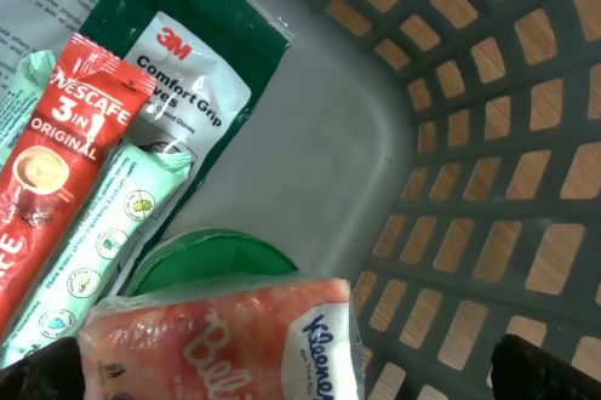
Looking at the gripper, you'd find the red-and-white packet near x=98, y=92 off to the left in this shot.
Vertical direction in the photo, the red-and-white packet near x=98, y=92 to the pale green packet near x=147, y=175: down.
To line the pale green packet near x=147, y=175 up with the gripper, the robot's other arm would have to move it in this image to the right.
